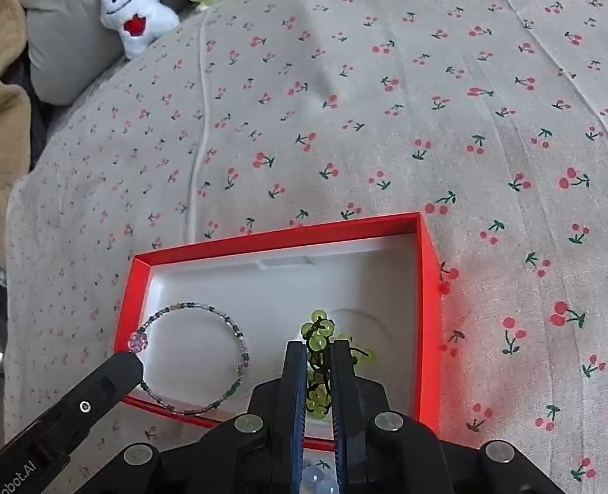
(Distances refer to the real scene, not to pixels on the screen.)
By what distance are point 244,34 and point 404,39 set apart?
170 mm

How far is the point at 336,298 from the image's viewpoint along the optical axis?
0.539ft

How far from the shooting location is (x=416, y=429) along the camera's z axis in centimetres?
6.8

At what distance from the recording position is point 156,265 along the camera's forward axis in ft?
0.741

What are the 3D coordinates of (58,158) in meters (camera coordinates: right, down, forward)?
(-0.393, -0.143, 0.464)

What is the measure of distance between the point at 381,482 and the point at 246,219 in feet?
0.704

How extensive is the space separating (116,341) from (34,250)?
485 mm

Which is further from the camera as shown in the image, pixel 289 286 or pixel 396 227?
pixel 289 286

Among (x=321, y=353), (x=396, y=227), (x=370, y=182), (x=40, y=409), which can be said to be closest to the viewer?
(x=321, y=353)

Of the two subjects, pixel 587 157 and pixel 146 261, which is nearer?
pixel 587 157

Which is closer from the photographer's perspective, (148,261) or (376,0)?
(148,261)

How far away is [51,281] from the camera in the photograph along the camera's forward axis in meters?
0.401

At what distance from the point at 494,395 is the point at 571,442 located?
0.047 meters

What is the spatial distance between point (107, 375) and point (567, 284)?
0.222 m

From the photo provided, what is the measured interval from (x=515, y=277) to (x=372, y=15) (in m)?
0.252

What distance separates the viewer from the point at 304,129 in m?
0.250

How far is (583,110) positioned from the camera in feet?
0.529

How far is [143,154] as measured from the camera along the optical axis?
36.9cm

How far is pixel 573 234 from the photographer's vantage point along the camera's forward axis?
14.7 cm

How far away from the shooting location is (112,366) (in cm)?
14.5

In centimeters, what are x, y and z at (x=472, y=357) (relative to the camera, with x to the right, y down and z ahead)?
(8.0, 5.2, 15.2)

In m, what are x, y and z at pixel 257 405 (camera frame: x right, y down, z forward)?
(-0.012, 0.041, 0.086)

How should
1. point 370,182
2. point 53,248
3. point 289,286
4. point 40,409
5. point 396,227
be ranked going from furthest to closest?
point 53,248, point 40,409, point 370,182, point 289,286, point 396,227
